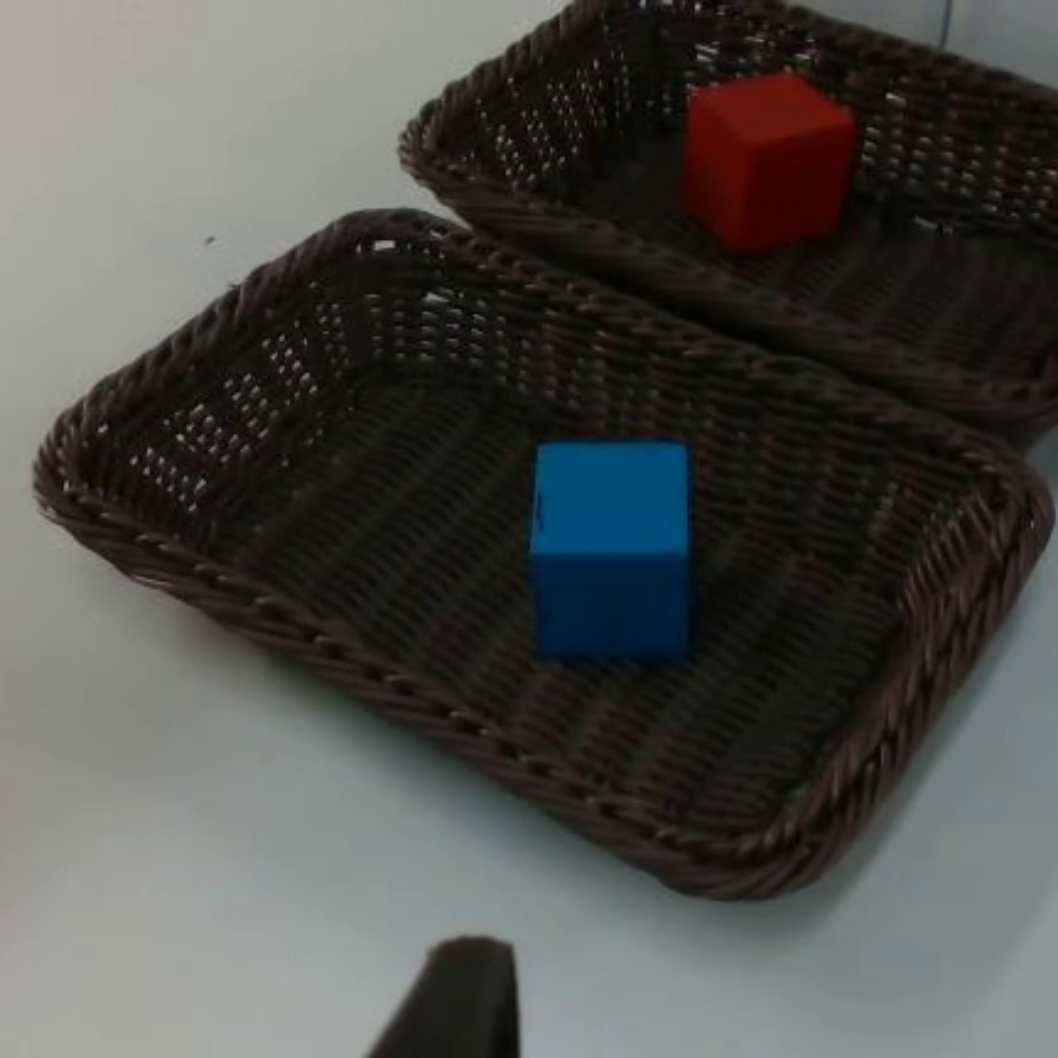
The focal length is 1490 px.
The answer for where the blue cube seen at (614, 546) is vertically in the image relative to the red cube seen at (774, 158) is down.
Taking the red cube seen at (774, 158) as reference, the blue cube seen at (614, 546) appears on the left side in the photo.
